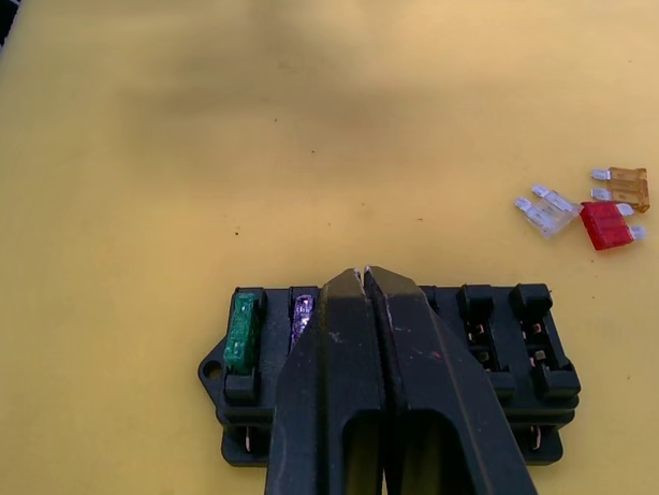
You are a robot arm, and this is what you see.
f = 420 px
Input: How far is the fuse box at pixel (521, 346) from where the picture was taken? A rough figure will do.
Output: 0.13 metres.
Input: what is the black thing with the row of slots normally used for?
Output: holding blade fuses in a circuit
Input: For my depth test, please say which of the surface at (215, 363) and the surface at (316, 45) is the farther object.
Output: The surface at (316, 45).
Input: Compute the depth of the surface at (523, 195) in camera coordinates. A rough figure will do.
Output: 0.17 metres.
Input: how far the surface at (293, 183) from the surface at (316, 45)
A rough figure will do.
Output: 0.09 metres.
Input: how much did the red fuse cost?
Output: can't tell from the photo
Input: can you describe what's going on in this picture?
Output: a dark two-fingered gripper reaches in from the bottom over a black fuse holder on a yellowish surface. a green and a purple fuse sit in the holder's left side, and slots on its right are empty. three loose fuses, one clear, one red and one orange-brown, lie off to the right.
